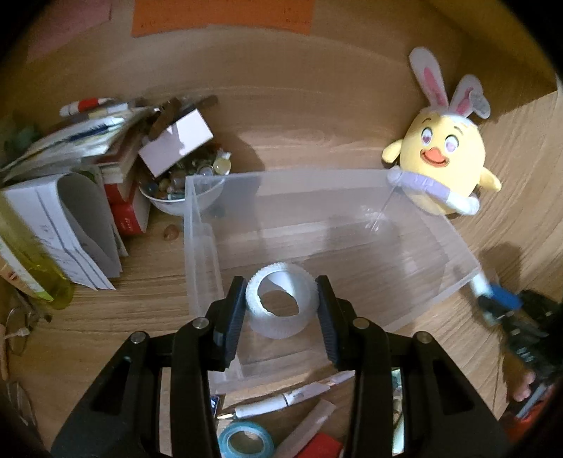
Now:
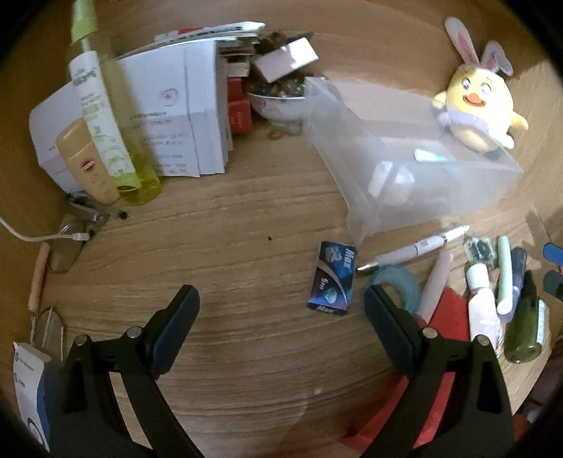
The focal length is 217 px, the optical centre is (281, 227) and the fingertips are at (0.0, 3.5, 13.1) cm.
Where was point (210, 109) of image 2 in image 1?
[77, 247]
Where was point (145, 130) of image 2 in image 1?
[45, 248]
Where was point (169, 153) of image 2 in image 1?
[68, 268]
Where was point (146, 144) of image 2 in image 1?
[50, 259]
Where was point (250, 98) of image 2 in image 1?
[141, 196]
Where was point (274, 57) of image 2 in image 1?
[160, 144]
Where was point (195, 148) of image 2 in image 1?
[83, 270]
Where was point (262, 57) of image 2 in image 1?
[149, 145]
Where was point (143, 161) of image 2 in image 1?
[52, 273]
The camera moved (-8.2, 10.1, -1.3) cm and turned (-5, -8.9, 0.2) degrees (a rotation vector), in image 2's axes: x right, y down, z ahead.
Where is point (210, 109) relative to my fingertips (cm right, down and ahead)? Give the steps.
Match in image 1: (77, 247)
Lens distortion: too large to triangulate
Depth by eye ≈ 15.0 cm
Right of the camera ≈ -5.8 cm
Down from the camera ≈ -9.6 cm
Offset = (right, down, depth) - fingertips = (-5.8, -9.6, 15.0) - (0.0, 3.5, 13.1) = (-5.8, -13.1, 1.9) cm
If I closed now, would that point be between the fingertips? no
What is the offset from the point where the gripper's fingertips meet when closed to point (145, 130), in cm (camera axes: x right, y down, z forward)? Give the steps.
Match in image 1: (45, 248)
Lens distortion: too large to triangulate
Depth by eye ≈ 15.6 cm
Right of the camera ≈ -12.6 cm
Down from the camera ≈ -9.0 cm
Offset = (right, down, depth) - fingertips = (-12.6, -9.0, 15.6) - (0.0, 3.5, 13.1) = (-12.6, -12.5, 2.5) cm
If I closed now, would that point be between the fingertips? no
